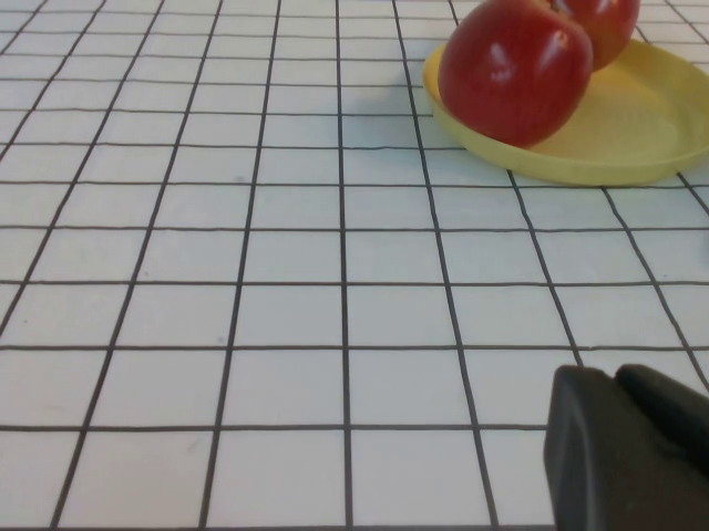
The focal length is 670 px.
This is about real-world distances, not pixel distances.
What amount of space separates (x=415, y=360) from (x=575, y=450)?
185mm

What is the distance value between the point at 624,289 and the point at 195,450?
0.660 feet

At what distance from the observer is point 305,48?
0.499m

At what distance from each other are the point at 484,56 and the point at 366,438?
20.6 centimetres

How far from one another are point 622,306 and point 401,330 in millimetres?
100

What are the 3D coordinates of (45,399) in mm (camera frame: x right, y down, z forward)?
(-119, 49, 264)

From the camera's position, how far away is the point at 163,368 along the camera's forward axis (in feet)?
0.905

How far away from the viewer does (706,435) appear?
84mm

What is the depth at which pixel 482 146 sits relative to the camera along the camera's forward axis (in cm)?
37.3

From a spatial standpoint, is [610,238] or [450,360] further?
[610,238]

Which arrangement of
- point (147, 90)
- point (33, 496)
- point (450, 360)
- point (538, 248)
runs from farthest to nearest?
point (147, 90), point (538, 248), point (450, 360), point (33, 496)

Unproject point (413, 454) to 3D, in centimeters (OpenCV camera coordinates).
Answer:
(2.3, 6.6, 24.6)

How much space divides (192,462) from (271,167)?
0.191 metres

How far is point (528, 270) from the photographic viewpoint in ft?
1.044

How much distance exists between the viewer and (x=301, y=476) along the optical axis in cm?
24.0

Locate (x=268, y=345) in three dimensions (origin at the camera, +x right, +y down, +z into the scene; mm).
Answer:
(-35, 31, 285)

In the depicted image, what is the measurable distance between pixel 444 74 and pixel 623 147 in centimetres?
11.5

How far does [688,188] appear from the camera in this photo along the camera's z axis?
366 mm

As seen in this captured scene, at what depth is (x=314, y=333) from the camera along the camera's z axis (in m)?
0.290

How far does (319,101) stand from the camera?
0.439 metres

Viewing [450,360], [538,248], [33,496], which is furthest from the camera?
[538,248]

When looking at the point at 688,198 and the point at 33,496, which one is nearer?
the point at 33,496

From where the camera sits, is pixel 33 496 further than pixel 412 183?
No
